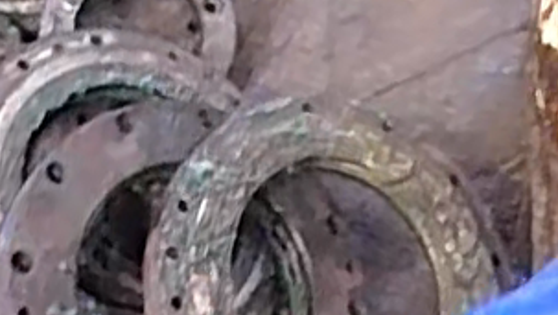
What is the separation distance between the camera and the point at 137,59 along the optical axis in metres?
0.72

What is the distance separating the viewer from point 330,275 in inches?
27.95

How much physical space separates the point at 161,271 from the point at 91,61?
0.16 m

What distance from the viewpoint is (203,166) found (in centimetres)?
64.6

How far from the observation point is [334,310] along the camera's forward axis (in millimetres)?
708

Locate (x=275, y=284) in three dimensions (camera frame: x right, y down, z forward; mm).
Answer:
(-3, 87, 726)

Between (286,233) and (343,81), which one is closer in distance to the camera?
(286,233)

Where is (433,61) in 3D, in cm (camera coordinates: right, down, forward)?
(13.1, -8.1, 89.9)

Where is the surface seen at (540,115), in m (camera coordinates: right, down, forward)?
(0.205, -0.034, 0.842)

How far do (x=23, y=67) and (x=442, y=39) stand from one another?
1.280ft

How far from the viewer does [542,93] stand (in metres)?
0.83

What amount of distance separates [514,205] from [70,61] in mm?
350

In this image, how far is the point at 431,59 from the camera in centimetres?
90.2

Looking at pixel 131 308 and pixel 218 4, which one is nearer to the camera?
pixel 131 308

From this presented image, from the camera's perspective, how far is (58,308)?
60.5 cm

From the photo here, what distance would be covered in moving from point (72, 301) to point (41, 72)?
0.513 ft

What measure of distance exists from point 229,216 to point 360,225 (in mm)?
175

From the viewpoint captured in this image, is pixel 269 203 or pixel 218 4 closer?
pixel 269 203

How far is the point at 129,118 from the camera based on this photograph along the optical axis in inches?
26.01

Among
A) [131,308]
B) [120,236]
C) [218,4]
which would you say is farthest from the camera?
[218,4]

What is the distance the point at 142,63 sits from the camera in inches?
28.30

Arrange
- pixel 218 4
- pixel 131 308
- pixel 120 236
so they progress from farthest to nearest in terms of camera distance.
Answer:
pixel 218 4 > pixel 120 236 > pixel 131 308

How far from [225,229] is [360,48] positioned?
32.8cm
